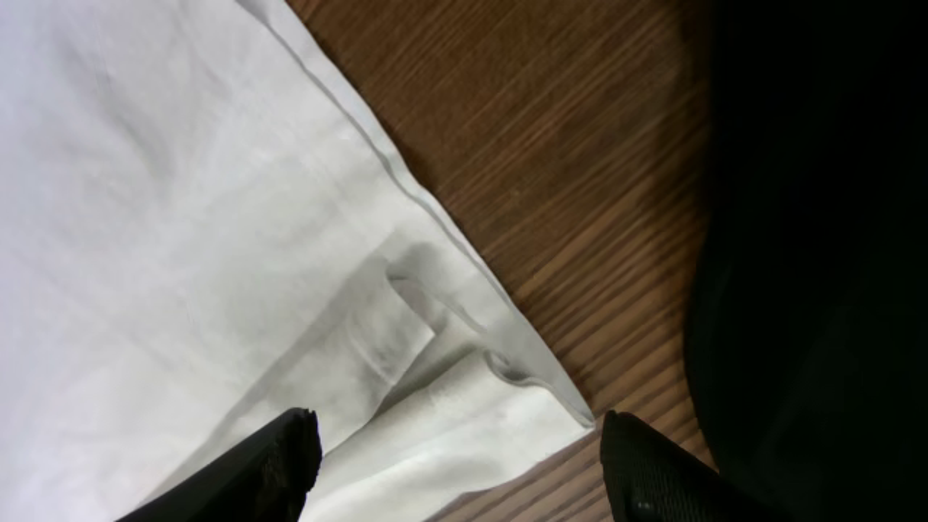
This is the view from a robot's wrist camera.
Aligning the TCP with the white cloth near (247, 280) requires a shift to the left.
